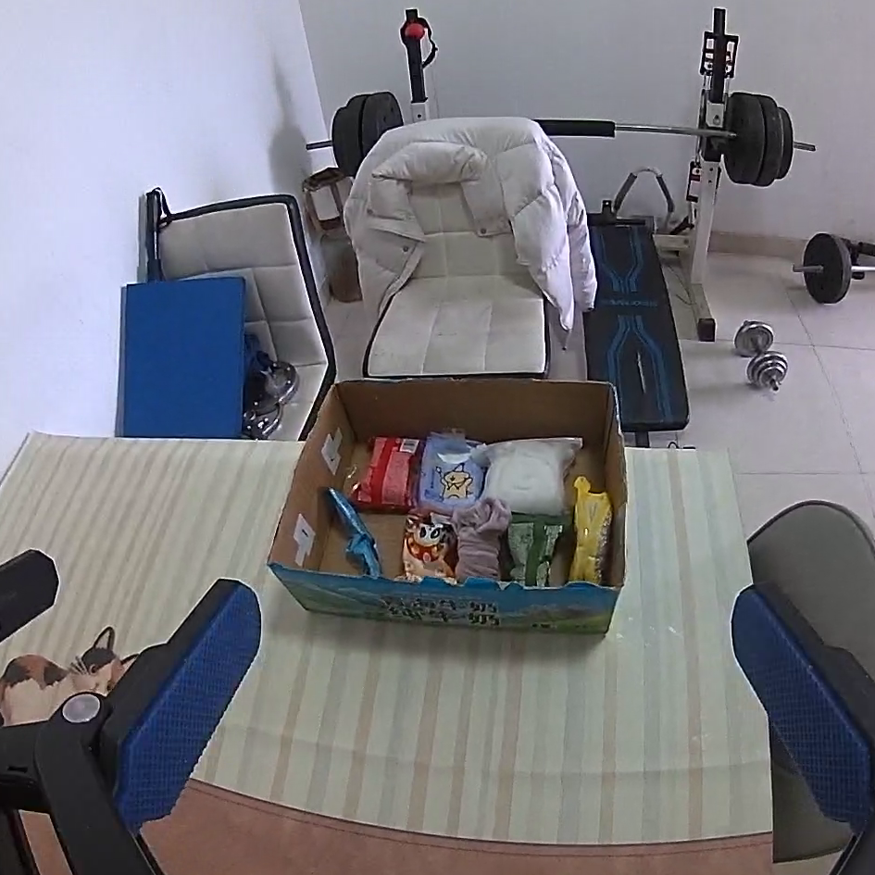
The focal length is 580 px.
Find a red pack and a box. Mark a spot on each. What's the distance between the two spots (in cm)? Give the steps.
Red pack: at (387, 488), depth ≈ 64.3 cm
Box: at (490, 408), depth ≈ 66.3 cm
Difference across the image ≈ 14.8 cm
Depth difference = 66.3 - 64.3 = 2.0 cm
Total distance = √(difference across the image² + depth difference²) = √(14.8² + 2.0²) = 14.9 cm
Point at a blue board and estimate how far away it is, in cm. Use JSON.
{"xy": [181, 330], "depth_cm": 109.4}
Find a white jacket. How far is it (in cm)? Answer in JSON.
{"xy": [510, 170], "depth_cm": 127.3}
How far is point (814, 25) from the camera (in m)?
1.419
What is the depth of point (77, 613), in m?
0.570
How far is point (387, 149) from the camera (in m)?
1.266
